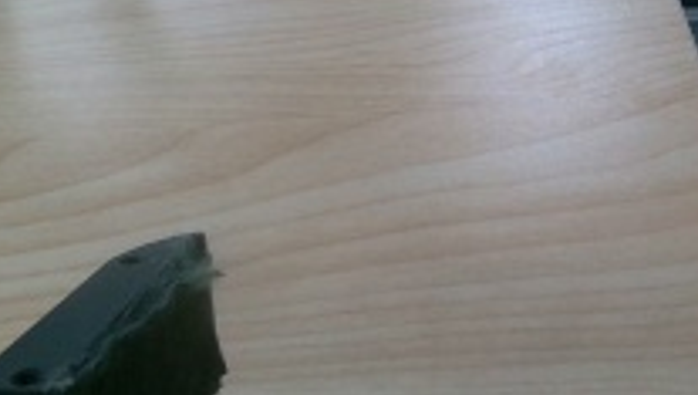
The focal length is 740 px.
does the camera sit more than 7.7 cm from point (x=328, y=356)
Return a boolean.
True
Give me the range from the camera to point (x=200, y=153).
It's about 21.2 cm away.
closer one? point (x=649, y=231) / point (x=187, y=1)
Point (x=649, y=231) is closer to the camera.
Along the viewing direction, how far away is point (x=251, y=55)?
It's 24.2 cm away.
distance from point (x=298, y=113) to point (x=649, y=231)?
They're about 10.4 cm apart.
